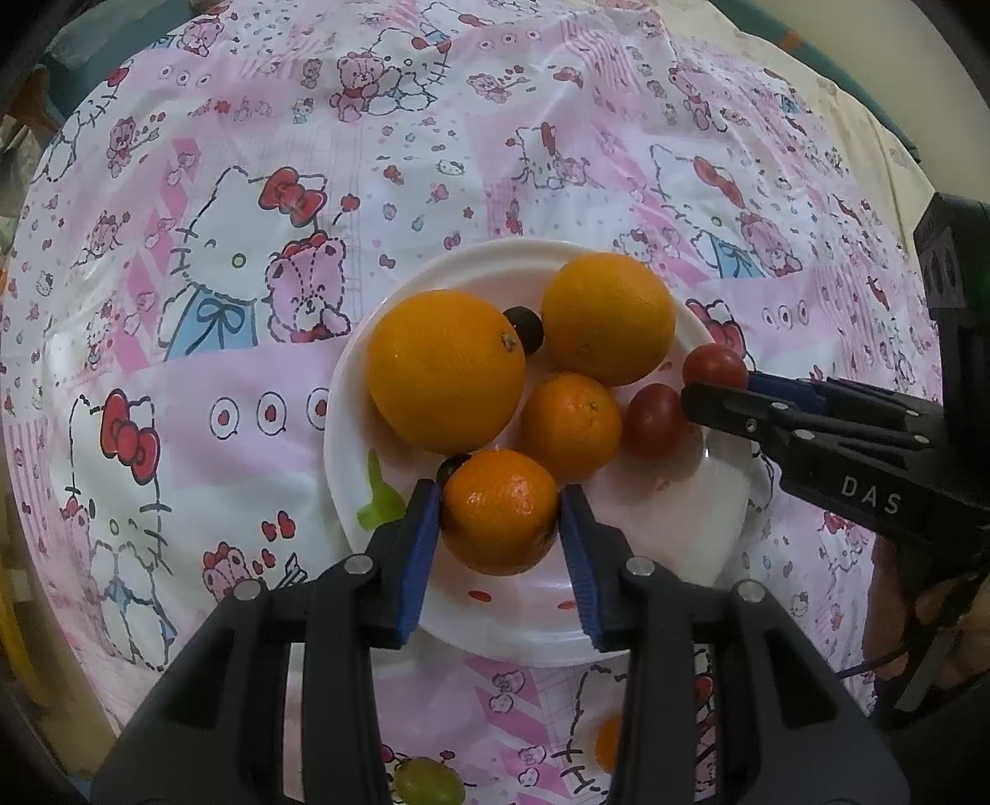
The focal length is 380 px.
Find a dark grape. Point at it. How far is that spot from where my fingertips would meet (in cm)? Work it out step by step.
Where the fingertips would meet: at (496, 496), depth ≈ 13.1 cm
Dark grape: at (531, 334), depth ≈ 17.3 cm
Forward = object depth - fingertip depth = 17.3 - 13.1 = 4.2 cm
Right of the fingertips ≈ 1.6 cm
Down from the fingertips ≈ -6.4 cm
Distance = √(forward² + right² + down²) = √(4.2² + 1.6² + (-6.4)²) = 7.8 cm
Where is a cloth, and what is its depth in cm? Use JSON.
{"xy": [276, 163], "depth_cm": 17.8}
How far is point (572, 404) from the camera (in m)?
0.150
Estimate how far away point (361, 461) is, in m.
0.142
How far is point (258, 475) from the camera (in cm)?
13.3
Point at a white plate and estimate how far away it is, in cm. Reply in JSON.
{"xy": [679, 513], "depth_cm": 16.6}
